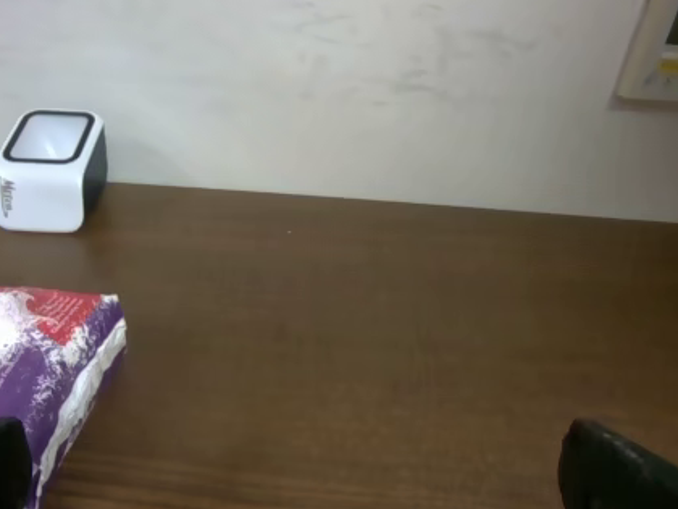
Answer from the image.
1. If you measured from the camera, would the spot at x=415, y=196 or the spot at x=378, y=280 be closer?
The spot at x=378, y=280.
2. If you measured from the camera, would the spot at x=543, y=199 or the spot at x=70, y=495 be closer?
The spot at x=70, y=495.
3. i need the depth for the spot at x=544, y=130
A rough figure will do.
Around 61 centimetres.
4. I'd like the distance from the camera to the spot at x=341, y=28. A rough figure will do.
Around 54 centimetres.
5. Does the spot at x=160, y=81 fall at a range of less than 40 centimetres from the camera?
No.
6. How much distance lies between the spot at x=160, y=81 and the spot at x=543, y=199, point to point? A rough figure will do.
Around 46 centimetres.
